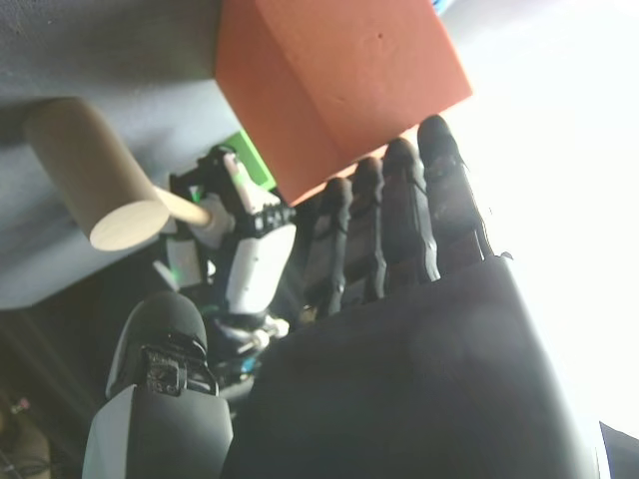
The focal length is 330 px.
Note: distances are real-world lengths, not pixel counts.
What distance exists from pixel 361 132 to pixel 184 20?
0.104 metres

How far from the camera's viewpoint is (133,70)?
0.172 metres

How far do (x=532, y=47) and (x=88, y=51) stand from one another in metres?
0.653

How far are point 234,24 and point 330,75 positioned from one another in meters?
0.062

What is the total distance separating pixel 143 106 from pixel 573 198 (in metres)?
0.696

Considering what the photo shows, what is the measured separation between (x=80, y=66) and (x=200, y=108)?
0.369 ft

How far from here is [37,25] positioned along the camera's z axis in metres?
0.118

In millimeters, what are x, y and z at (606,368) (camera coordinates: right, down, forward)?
(574, 247, 703)

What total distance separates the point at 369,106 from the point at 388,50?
0.110 feet

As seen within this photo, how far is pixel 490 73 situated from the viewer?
59.8cm

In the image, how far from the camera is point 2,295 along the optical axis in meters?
0.439

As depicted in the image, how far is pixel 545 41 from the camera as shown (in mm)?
538

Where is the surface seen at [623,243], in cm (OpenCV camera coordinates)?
(52.1, -2.0, 60.1)

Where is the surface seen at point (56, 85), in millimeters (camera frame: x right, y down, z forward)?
(-135, -80, 152)

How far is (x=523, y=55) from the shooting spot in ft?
1.854

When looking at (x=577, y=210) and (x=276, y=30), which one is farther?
(x=577, y=210)

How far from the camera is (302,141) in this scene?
173 millimetres

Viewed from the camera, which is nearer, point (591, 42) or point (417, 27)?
point (417, 27)

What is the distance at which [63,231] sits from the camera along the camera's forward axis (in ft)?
1.118

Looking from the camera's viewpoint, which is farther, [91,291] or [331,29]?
[91,291]

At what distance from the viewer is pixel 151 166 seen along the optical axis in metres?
0.311
